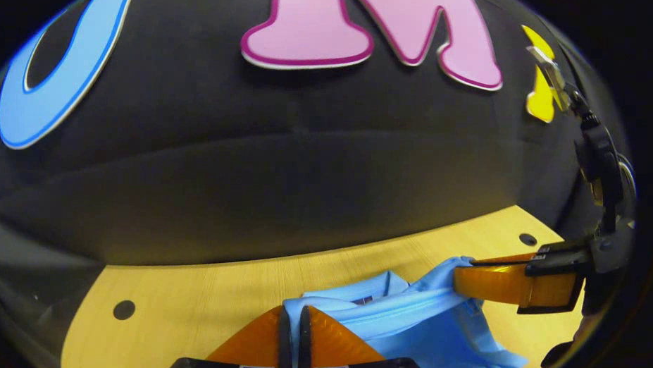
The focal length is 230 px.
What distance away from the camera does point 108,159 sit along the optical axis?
0.519ft

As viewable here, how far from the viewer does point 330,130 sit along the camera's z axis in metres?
0.224

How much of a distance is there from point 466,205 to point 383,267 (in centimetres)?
21.5

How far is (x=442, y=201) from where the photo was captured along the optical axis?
0.345 metres

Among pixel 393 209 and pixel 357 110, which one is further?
pixel 393 209

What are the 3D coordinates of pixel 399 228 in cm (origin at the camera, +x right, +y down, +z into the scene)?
(12.7, 8.4, 36.7)

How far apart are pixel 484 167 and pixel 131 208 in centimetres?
53.3

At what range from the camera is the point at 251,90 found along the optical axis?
0.583 feet

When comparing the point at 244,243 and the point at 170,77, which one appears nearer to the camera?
the point at 170,77

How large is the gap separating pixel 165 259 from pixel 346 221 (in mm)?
319

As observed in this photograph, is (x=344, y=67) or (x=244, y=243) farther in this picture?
(x=244, y=243)

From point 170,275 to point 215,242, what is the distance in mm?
145

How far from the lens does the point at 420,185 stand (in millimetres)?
301

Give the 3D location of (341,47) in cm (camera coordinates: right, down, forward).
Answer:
(1.9, -14.1, 16.9)

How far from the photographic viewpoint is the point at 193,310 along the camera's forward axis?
239 mm

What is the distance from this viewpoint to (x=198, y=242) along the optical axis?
0.931 feet

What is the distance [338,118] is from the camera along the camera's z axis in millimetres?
219
